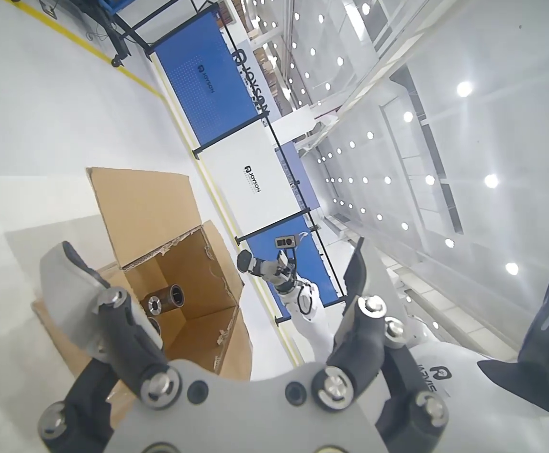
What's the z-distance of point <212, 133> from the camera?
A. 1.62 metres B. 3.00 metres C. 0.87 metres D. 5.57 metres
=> B
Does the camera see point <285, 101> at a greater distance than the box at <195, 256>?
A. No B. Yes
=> B
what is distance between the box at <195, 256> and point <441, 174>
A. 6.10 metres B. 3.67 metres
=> A
